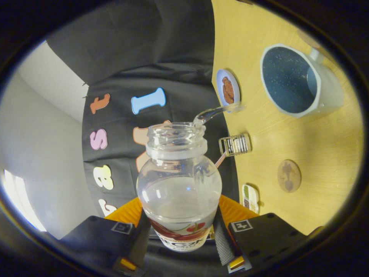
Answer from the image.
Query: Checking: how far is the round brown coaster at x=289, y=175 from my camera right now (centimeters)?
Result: That's 19.3 centimeters.
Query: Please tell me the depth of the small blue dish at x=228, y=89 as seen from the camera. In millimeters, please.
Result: The depth is 444 millimeters.
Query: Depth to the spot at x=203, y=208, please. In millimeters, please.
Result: 76 millimeters.
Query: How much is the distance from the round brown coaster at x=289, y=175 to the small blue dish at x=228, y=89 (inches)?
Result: Roughly 16.0 inches in a straight line.
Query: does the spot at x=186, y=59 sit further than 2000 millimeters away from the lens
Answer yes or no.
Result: No.
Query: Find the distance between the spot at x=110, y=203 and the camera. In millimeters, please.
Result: About 816 millimeters.
